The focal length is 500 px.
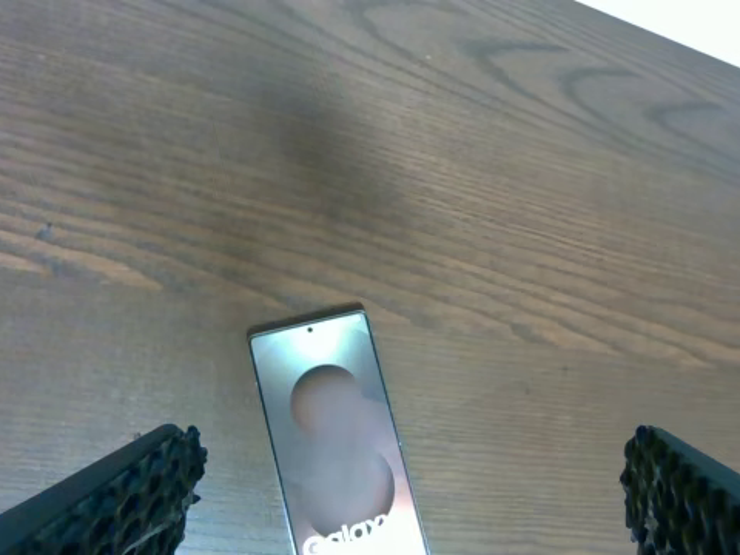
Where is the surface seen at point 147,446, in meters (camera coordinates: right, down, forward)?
(-0.037, 0.028, 0.086)

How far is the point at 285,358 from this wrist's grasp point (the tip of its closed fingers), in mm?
227

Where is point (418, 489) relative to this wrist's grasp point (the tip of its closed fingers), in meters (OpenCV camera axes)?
(0.024, 0.104, 0.229)

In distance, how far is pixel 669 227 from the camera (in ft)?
1.46

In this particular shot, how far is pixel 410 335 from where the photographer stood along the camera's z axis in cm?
34.9

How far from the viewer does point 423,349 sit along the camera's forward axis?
1.143 ft

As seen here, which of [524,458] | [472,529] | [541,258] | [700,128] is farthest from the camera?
[700,128]

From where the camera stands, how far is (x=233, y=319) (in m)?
0.32

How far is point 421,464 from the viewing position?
1.077ft

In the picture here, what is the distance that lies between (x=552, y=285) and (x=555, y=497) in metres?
0.16

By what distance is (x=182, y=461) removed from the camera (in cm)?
9.8

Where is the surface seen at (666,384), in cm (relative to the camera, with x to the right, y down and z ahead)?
(24.9, 9.0, 39.8)

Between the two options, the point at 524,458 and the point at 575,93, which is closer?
the point at 524,458

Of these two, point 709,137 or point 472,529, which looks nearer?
point 472,529

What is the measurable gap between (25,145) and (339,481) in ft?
0.90

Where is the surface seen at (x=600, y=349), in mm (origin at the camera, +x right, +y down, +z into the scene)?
(186, 58, 389)

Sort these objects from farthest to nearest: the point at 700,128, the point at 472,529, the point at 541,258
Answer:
the point at 700,128 → the point at 541,258 → the point at 472,529

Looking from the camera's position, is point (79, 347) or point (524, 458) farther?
point (524, 458)

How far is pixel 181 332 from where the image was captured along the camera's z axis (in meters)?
0.31

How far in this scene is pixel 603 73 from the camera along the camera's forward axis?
0.47 m

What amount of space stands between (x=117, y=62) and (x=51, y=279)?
149 mm

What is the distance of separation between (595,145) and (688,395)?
9.23 inches

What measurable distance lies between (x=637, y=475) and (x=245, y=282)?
27.4 cm

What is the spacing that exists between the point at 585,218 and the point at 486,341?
5.94 inches

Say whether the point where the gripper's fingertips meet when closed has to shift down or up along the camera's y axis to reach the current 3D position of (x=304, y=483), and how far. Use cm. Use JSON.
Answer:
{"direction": "down", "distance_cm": 8.8}

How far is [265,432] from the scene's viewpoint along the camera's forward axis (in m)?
0.31

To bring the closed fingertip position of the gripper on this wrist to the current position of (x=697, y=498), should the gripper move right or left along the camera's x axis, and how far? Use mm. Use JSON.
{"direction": "right", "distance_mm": 41}
